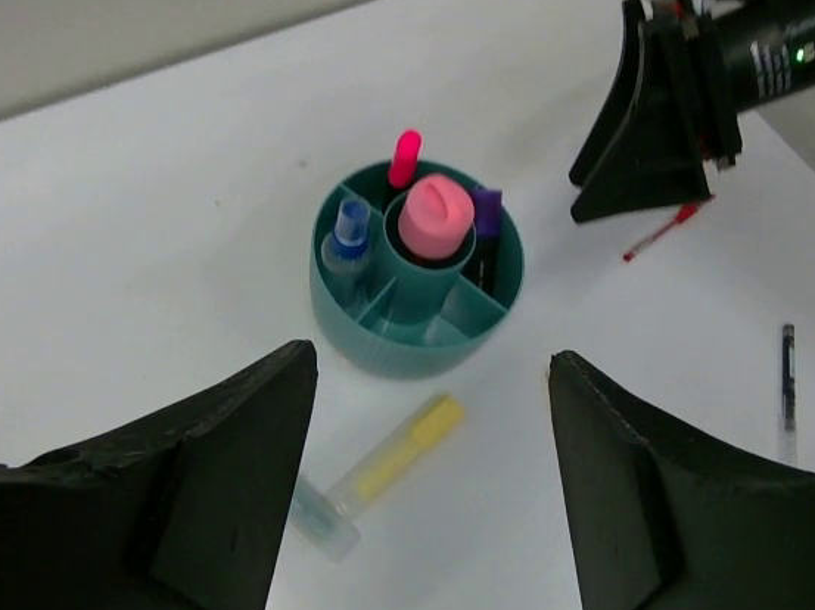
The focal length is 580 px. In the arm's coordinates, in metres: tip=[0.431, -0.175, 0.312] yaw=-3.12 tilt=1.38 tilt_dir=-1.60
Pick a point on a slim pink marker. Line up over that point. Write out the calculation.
Slim pink marker: at (406, 158)
Spot straight below the gripper: (338, 508)
Error right in the picture: about 0.014 m
Error up in the picture: about 0.207 m
Picture right, in the arm's axes = (cos(yaw), sin(yaw)) = (cos(-3.12), sin(-3.12)) = (-1.000, -0.022)
Picture up, in the arm's axes = (-sin(yaw), cos(yaw)) = (0.022, -1.000)
Move = error right * picture right + error up * picture up = 0.014 * (-1.000, -0.022) + 0.207 * (0.022, -1.000) = (-0.009, -0.207) m
New position = tip + move = (0.431, -0.175) + (-0.009, -0.207) = (0.422, -0.382) m
Length of the move = sqrt((-0.009)^2 + (-0.207)^2) = 0.207 m
Lined up before moving (within 0.02 m)? 0.207 >= 0.02, so no
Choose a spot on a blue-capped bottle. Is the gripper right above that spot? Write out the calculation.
Blue-capped bottle: at (350, 232)
Spot straight below the gripper: (338, 508)
Error right in the picture: about -0.017 m, after correcting for the viewing angle (in raw pixels, the point is right of the landing spot)
Error up in the picture: about 0.134 m
Picture right, in the arm's axes = (cos(yaw), sin(yaw)) = (cos(-3.12), sin(-3.12)) = (-1.000, -0.022)
Picture up, in the arm's axes = (-sin(yaw), cos(yaw)) = (0.022, -1.000)
Move = error right * picture right + error up * picture up = -0.017 * (-1.000, -0.022) + 0.134 * (0.022, -1.000) = (0.020, -0.134) m
New position = tip + move = (0.431, -0.175) + (0.020, -0.134) = (0.451, -0.309) m
Length of the move = sqrt(0.020^2 + (-0.134)^2) = 0.135 m
Lined up (within 0.02 m)? 0.135 >= 0.02, so no
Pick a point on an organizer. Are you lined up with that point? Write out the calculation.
Organizer: at (408, 355)
Spot straight below the gripper: (338, 508)
Error right in the picture: about 0.033 m
Error up in the picture: about 0.089 m
Picture right, in the arm's axes = (cos(yaw), sin(yaw)) = (cos(-3.12), sin(-3.12)) = (-1.000, -0.022)
Picture up, in the arm's axes = (-sin(yaw), cos(yaw)) = (0.022, -1.000)
Move = error right * picture right + error up * picture up = 0.033 * (-1.000, -0.022) + 0.089 * (0.022, -1.000) = (-0.031, -0.090) m
New position = tip + move = (0.431, -0.175) + (-0.031, -0.090) = (0.400, -0.265) m
Length of the move = sqrt((-0.031)^2 + (-0.090)^2) = 0.095 m
Lined up (within 0.02 m)? 0.095 >= 0.02, so no
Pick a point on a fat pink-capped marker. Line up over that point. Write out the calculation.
Fat pink-capped marker: at (435, 215)
Spot straight below the gripper: (338, 508)
Error right in the picture: about 0.030 m
Error up in the picture: about 0.145 m
Picture right, in the arm's axes = (cos(yaw), sin(yaw)) = (cos(-3.12), sin(-3.12)) = (-1.000, -0.022)
Picture up, in the arm's axes = (-sin(yaw), cos(yaw)) = (0.022, -1.000)
Move = error right * picture right + error up * picture up = 0.030 * (-1.000, -0.022) + 0.145 * (0.022, -1.000) = (-0.027, -0.146) m
New position = tip + move = (0.431, -0.175) + (-0.027, -0.146) = (0.404, -0.321) m
Length of the move = sqrt((-0.027)^2 + (-0.146)^2) = 0.148 m
Lined up before moving (within 0.02 m)? 0.148 >= 0.02, so no
